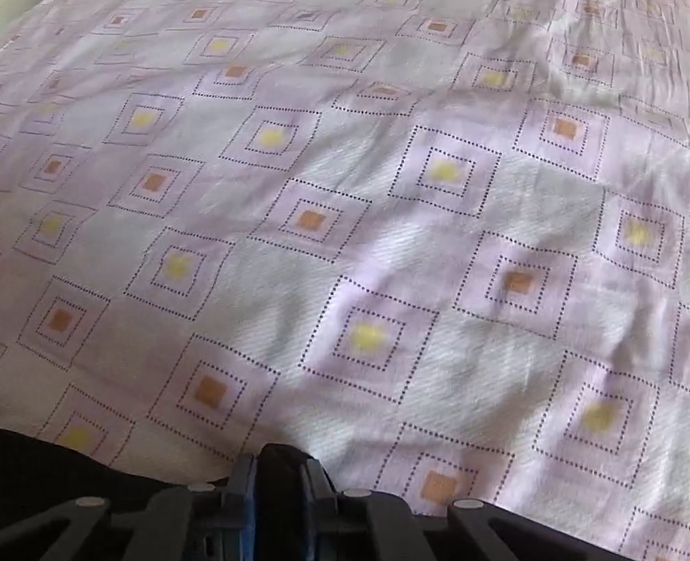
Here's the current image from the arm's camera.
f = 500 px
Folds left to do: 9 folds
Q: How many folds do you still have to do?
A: I still have 9 folds to do.
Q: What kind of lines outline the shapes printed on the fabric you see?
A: The shapes are outlined with dark dotted lines.
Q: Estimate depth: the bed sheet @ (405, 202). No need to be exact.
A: approximately 20 cm
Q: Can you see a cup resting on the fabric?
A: No, there's no cup.
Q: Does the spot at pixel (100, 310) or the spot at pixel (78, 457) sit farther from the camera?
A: the spot at pixel (100, 310)
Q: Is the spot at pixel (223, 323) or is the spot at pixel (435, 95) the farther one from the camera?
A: the spot at pixel (435, 95)
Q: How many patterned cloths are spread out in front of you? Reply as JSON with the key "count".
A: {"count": 1}
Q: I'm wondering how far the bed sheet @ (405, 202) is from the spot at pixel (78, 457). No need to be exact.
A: approximately 15 cm
